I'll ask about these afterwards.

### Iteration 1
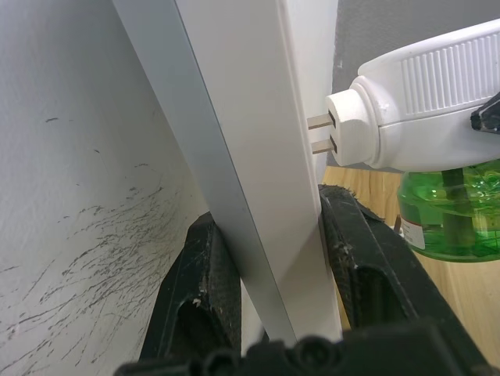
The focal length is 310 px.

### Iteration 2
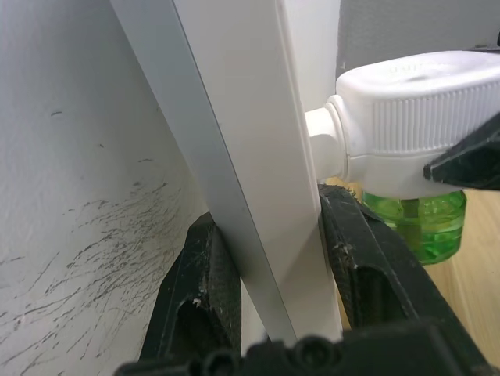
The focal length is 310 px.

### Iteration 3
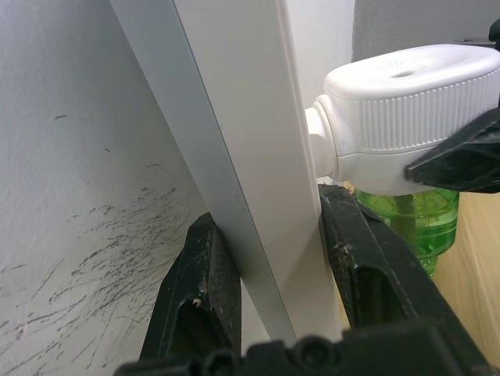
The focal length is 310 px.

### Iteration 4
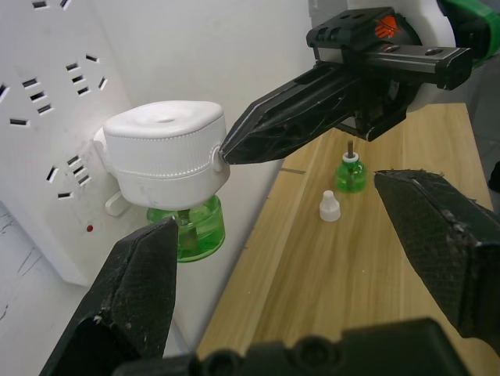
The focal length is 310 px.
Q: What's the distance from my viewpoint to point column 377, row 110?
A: 159 millimetres
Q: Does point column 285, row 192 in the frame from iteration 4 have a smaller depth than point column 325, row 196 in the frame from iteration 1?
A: no
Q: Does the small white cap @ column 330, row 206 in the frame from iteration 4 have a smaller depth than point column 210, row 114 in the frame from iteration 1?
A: no
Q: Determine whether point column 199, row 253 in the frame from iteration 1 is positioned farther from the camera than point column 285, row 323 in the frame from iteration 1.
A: no
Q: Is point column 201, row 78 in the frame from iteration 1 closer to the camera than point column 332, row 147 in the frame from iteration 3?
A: yes
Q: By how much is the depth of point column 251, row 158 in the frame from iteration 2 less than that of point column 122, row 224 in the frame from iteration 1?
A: 28 millimetres
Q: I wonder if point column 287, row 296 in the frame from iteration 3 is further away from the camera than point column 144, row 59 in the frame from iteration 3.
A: yes
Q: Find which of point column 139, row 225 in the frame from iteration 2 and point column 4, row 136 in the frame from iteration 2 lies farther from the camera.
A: point column 139, row 225 in the frame from iteration 2
